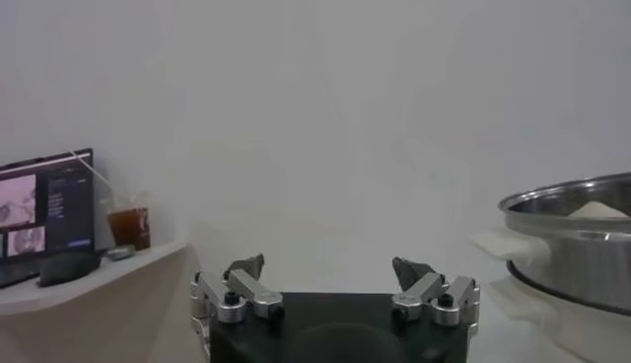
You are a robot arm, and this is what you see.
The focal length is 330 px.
How far from the camera would you say the surface at 184,23 is?
It's roughly 72.9 centimetres from the lens.

how far away is the surface at 387,209 from the camera in this shot
Estimated at 68.9 centimetres.

Depth of the surface at 182,266 from the viewer?
It's 76.1 centimetres away.

How far away does the surface at 311,78 sit from the point where this was shot?
I'd estimate 69.6 centimetres.

Measured from the camera, is the surface at 356,99 farther than the surface at 563,229? Answer yes or no.
yes

